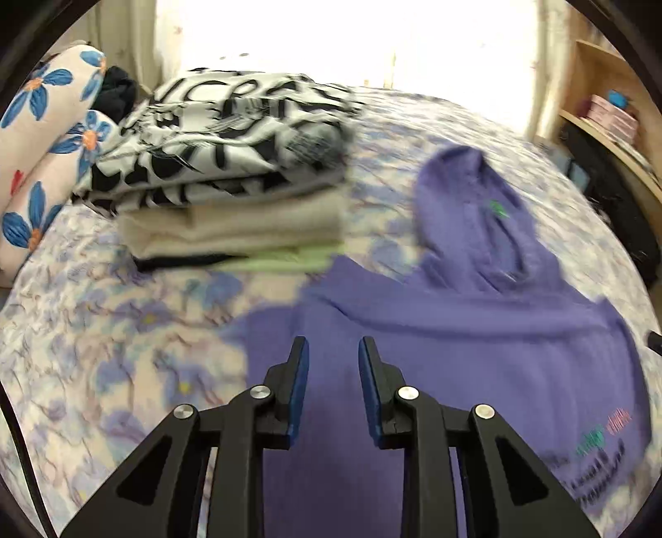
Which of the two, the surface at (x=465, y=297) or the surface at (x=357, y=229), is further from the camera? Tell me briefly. The surface at (x=357, y=229) sits farther back.
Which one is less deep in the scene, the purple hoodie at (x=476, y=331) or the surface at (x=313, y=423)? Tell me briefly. Looks like the surface at (x=313, y=423).
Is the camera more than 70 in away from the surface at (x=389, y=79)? no
